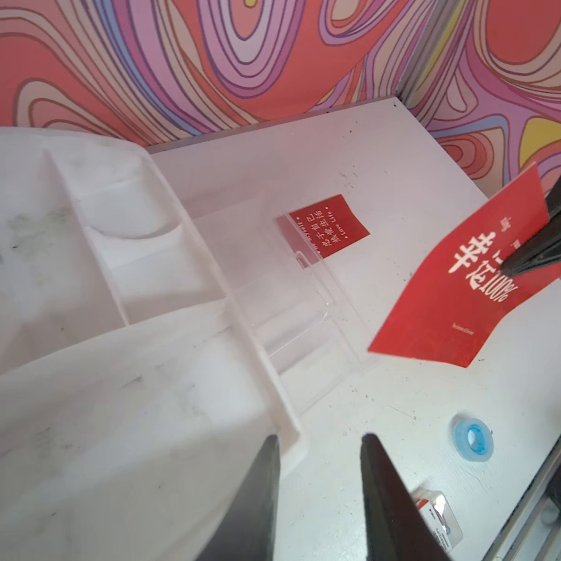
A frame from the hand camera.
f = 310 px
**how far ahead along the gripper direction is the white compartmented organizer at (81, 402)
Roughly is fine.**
61 millimeters.

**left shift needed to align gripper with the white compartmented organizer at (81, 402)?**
Yes.

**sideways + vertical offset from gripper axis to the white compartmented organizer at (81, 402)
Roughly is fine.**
132 millimeters left, 47 millimeters down.

